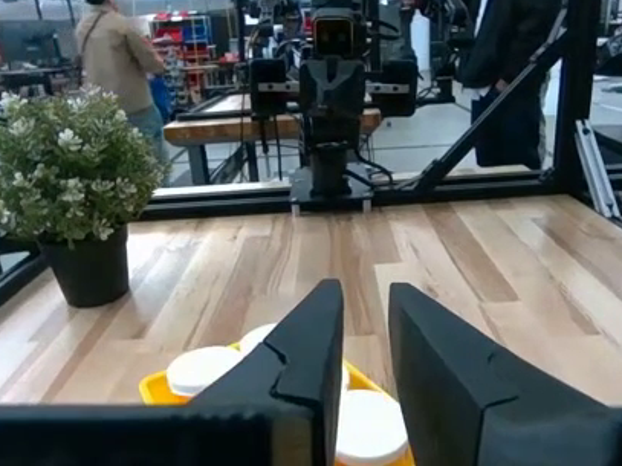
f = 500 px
Horizontal and vertical move so the jaws point at the white cap near (202, 364)? A rough figure will do.

3 in left, 5 in down

So how far away from us is the white cap near (202, 364) in this picture? A rough figure will do.

11 in

